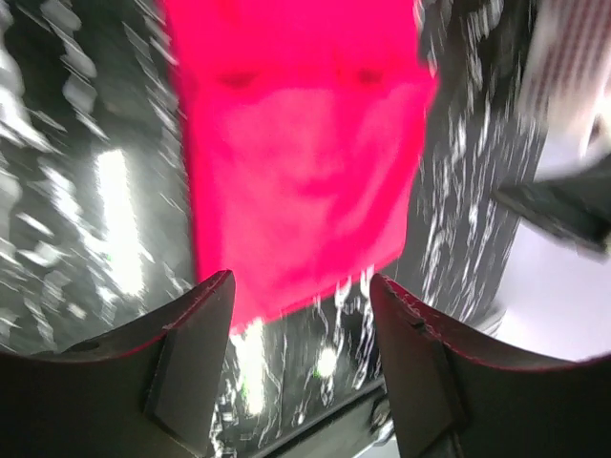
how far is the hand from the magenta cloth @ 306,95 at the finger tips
Around 7.2 inches
